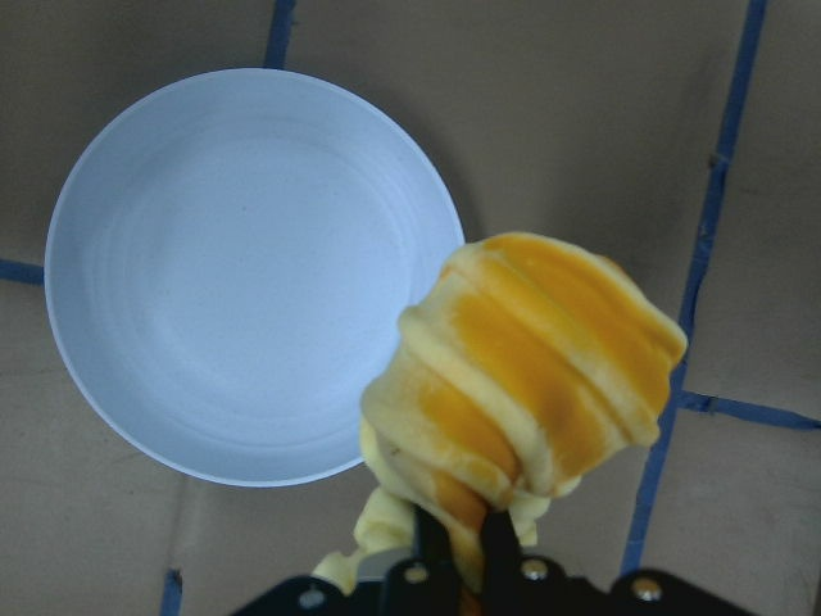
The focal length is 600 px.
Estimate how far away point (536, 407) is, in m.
0.136
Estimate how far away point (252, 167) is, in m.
0.303
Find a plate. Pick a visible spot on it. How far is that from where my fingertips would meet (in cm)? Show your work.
Where the fingertips would meet: pixel (457, 522), depth ~ 16.0 cm
Plate: pixel (249, 227), depth ~ 30.6 cm
Ahead = object depth - fingertip depth = 30.6 - 16.0 = 14.6 cm
Right of the fingertips ~ -9.6 cm
Down from the fingertips ~ -9.9 cm
Distance = sqrt(ahead**2 + right**2 + down**2) = sqrt(14.6**2 + (-9.6)**2 + (-9.9)**2) = 20.1 cm
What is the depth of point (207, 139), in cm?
29.4
